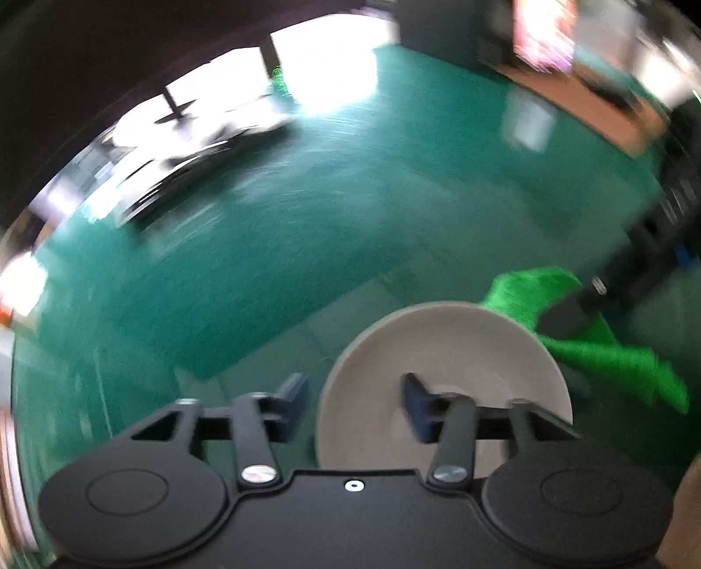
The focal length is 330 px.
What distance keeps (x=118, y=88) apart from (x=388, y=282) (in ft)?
1.074

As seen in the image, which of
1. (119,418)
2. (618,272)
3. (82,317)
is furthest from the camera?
(82,317)

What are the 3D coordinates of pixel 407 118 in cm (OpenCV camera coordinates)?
(5.6, -20.3, 31.5)

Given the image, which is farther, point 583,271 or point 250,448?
point 583,271

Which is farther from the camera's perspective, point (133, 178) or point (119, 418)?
point (133, 178)

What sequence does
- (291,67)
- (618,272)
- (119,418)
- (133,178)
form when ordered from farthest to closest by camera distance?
(291,67), (133,178), (119,418), (618,272)

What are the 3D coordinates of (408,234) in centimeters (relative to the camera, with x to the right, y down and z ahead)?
(3.9, -5.1, 24.0)

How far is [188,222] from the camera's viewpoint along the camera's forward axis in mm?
282

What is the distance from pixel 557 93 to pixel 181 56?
1.567 feet

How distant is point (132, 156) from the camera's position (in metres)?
0.358

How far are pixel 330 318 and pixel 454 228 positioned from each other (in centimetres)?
11.6

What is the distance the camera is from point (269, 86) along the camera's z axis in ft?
1.340

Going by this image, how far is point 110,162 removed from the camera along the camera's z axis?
1.488ft

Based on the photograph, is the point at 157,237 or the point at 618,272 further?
the point at 157,237

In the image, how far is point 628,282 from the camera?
11.7 cm

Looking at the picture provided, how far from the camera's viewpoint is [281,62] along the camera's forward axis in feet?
1.595

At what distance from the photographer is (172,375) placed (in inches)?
8.28

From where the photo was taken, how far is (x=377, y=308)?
215mm

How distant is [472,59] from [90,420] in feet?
2.039

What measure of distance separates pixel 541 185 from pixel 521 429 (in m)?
0.258

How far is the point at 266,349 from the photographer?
21.1cm

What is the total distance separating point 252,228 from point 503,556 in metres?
0.274

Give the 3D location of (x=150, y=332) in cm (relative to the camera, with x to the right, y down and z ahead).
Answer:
(-17.0, 2.4, 23.0)
